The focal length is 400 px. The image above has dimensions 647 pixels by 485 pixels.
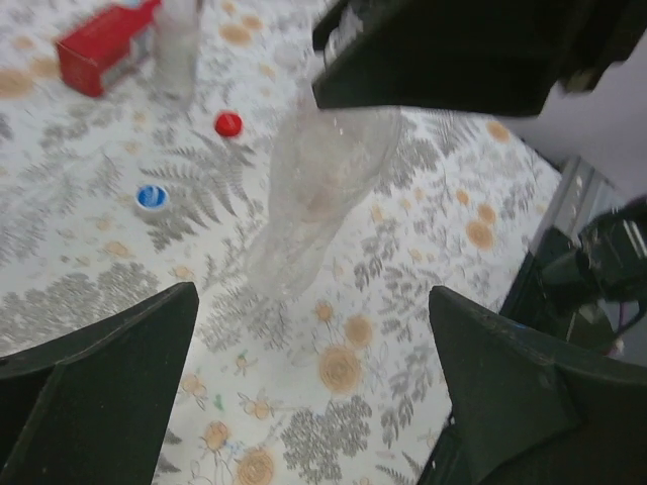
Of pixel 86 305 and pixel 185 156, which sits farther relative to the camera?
pixel 185 156

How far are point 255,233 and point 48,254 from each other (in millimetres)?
173

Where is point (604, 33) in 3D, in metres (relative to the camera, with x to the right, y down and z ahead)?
(0.089, -0.066, 0.121)

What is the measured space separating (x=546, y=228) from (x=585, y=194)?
14.0 cm

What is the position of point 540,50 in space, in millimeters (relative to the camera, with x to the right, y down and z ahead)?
(75, -65, 130)

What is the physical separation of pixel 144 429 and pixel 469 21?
0.162m

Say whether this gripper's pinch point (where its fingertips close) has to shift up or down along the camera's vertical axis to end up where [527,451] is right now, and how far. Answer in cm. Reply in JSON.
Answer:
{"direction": "down", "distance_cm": 2.4}

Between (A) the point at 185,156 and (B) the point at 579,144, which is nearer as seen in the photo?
(A) the point at 185,156

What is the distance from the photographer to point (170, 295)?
130 mm

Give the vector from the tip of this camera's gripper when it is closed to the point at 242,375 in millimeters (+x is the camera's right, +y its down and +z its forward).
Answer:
(-59, 88, 174)

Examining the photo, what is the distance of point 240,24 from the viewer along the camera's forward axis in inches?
20.57

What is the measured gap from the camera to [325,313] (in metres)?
0.373

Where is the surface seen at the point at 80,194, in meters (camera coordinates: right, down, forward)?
(-0.208, -0.046, 0.347)

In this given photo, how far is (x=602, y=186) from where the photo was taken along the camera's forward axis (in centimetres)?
64.1

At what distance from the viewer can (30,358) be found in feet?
0.264

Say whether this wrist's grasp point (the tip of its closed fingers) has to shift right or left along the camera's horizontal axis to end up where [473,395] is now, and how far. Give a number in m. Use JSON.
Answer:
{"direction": "right", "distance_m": 0.045}

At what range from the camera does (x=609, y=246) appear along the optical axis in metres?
0.385

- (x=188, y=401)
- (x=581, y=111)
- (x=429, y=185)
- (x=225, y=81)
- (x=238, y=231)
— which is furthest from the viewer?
(x=581, y=111)

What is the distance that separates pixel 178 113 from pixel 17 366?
396 millimetres

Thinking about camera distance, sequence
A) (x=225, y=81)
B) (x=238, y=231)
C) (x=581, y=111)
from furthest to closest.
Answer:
(x=581, y=111) > (x=225, y=81) > (x=238, y=231)

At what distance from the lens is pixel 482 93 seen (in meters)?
0.145

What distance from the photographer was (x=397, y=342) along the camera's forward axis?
0.385 metres

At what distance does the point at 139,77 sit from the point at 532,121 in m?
0.594

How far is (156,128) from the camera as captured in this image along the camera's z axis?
40.5 centimetres

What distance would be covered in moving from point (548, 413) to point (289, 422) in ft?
0.913

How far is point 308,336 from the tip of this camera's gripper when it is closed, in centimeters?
21.8
